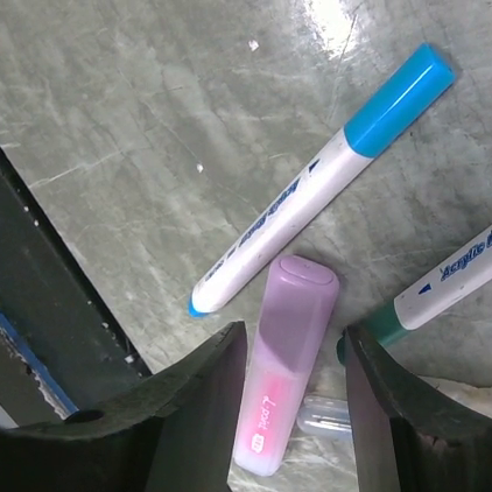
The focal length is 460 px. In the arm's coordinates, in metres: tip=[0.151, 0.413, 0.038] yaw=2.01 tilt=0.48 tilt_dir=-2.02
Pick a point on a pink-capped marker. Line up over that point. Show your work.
Pink-capped marker: at (302, 290)
Where the gripper would land: (299, 324)
Error right in the image ~ 0.002 m
Error up in the image ~ 0.013 m
Image right, in the arm's axes = (cos(yaw), sin(yaw)) = (cos(2.01), sin(2.01)) = (-0.425, 0.905)
Image up, in the arm's axes = (-sin(yaw), cos(yaw)) = (-0.905, -0.425)
Move = error right * image right + error up * image up = 0.002 * (-0.425, 0.905) + 0.013 * (-0.905, -0.425) = (-0.013, -0.004) m
Target = tip + move = (0.151, 0.413) + (-0.013, -0.004) = (0.138, 0.409) m
Distance to move = sqrt((-0.013)**2 + (-0.004)**2) = 0.014 m
Lined up before moving (within 0.02 m)? 0.014 < 0.02, so yes
